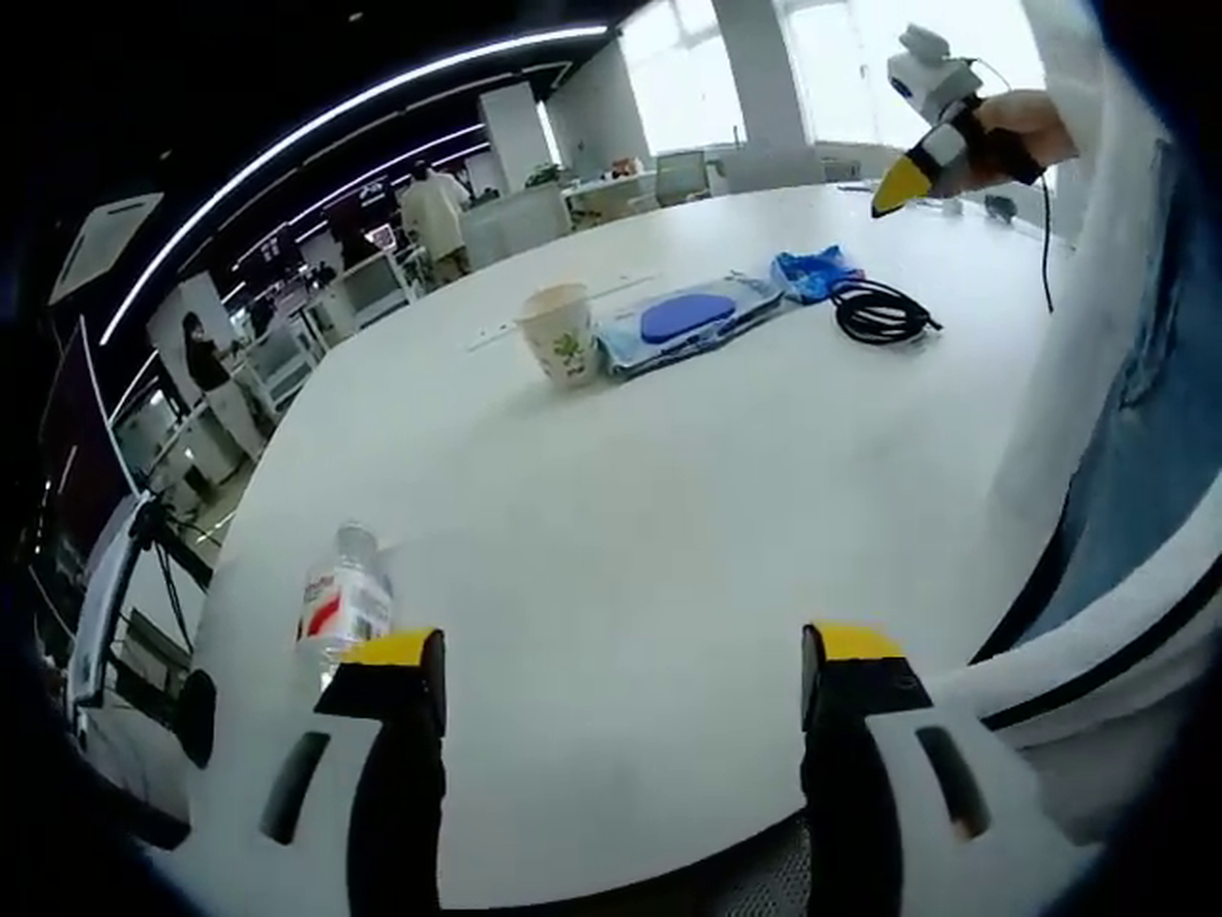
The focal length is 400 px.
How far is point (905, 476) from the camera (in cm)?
20.7
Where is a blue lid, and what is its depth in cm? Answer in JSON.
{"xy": [684, 319], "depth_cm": 38.9}
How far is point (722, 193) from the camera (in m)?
2.601
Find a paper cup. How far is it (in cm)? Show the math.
Position in the image: (556, 331)
Edge pixels: (526, 341), (592, 331)
Size in the image = sqrt((592 - 526)**2 + (341 - 331)**2) = 67 px
Real size ~ 5.8 cm
Depth = focal length * real size / size in the image = 400 * 5.8 / 67 = 34.6 cm
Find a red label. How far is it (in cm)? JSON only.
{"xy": [338, 593], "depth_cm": 17.4}
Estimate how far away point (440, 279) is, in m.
2.555
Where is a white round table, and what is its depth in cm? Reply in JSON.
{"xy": [631, 516], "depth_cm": 24.1}
